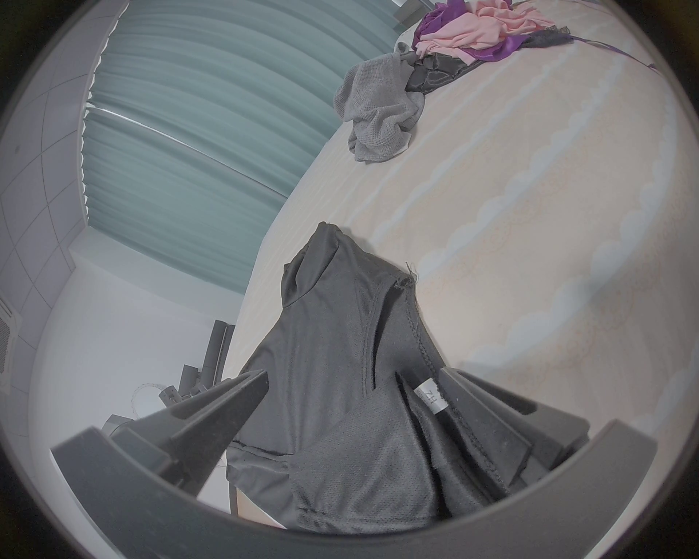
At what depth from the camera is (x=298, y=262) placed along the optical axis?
0.331 m

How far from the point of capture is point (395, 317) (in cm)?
13.8

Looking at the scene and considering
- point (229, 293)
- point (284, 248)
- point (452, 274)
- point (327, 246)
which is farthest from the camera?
point (229, 293)

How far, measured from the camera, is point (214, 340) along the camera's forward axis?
1868mm

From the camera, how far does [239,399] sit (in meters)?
0.064

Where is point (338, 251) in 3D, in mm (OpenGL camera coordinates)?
(-13, 35, -237)

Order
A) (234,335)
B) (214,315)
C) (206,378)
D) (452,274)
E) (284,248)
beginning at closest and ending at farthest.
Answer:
(452,274), (284,248), (234,335), (206,378), (214,315)

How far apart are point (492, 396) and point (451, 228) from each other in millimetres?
116

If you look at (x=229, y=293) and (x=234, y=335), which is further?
(x=229, y=293)

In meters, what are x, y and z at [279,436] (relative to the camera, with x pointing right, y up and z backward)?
(-0.093, -0.208, -0.197)

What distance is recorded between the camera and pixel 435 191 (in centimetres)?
15.6

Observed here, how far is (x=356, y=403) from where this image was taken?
0.132 meters

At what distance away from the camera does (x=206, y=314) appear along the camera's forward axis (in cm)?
196.6

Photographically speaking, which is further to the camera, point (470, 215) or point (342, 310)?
point (342, 310)

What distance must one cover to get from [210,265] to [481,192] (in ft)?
8.555

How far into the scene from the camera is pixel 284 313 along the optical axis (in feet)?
1.058

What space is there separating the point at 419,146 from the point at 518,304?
0.220 m

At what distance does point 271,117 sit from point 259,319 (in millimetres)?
1393

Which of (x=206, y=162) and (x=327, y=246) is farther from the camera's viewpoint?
(x=206, y=162)

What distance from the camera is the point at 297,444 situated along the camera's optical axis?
16.2 centimetres

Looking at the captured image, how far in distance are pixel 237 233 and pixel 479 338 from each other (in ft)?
6.873

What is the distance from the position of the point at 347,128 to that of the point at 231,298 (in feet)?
8.259

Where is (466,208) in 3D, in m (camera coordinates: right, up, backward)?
(0.090, 0.054, -0.125)
